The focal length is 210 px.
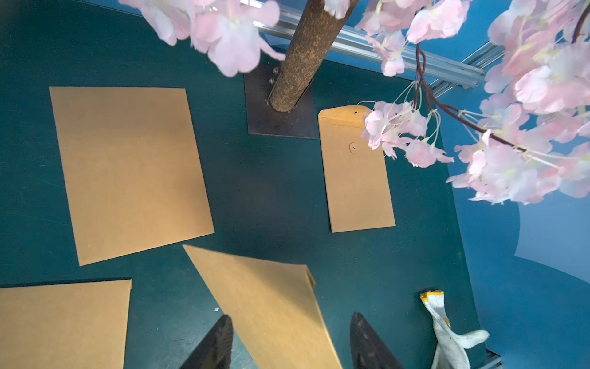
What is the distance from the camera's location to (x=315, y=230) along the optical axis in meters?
0.400

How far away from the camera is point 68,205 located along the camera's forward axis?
27.4 centimetres

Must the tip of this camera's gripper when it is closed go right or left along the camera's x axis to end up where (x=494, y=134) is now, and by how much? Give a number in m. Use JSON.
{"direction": "right", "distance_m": 0.177}

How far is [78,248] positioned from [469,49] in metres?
0.860

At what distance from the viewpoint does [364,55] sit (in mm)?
428

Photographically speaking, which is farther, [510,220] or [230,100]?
[510,220]

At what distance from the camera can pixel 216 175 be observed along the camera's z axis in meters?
0.348

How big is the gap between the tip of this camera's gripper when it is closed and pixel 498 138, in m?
0.209

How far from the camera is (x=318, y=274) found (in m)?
0.389

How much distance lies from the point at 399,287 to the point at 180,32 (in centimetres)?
52.9

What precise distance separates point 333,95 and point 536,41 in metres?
0.333

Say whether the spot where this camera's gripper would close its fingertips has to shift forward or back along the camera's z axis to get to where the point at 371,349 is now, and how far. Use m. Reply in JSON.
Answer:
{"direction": "back", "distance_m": 0.024}

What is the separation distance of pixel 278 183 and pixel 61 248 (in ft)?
1.019

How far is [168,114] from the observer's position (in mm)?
333

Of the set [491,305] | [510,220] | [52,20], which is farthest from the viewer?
[491,305]

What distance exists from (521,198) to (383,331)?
1.214 ft

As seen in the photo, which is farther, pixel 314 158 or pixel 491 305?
pixel 491 305

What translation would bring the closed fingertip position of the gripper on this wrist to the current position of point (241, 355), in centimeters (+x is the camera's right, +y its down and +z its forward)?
(-7.7, 17.5, 22.7)

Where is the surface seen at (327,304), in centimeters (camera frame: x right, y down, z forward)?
(6.9, 18.1, 38.7)

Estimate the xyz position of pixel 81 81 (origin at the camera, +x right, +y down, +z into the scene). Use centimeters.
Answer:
(-30.3, -16.3, 30.0)

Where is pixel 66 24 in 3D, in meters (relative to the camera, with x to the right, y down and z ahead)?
(-0.328, -0.244, 0.304)

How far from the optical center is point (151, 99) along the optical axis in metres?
0.328

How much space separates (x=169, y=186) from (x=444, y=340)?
614 mm

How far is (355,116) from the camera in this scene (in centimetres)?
46.2

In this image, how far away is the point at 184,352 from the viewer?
29.7cm

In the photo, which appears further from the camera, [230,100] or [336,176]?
[336,176]

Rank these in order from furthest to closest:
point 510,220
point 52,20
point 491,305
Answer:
point 491,305
point 510,220
point 52,20
